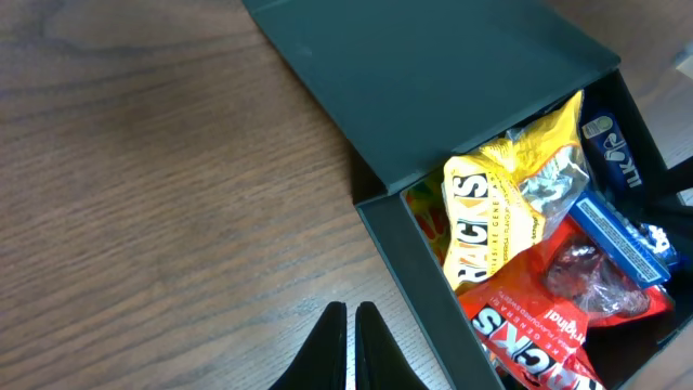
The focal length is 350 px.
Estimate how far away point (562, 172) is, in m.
0.237
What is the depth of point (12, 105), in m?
0.221
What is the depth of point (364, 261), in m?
0.268
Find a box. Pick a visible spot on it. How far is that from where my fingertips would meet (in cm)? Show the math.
Where the fingertips would meet: at (345, 320), depth ≈ 9.5 cm
Box: at (427, 74), depth ≈ 23.3 cm
Ahead = object depth − fingertip depth = 23.3 − 9.5 = 13.8 cm
Right of the fingertips ≈ 5.3 cm
Down from the fingertips ≈ -11.5 cm
Distance = √(ahead² + right² + down²) = √(13.8² + 5.3² + (-11.5)²) = 18.7 cm
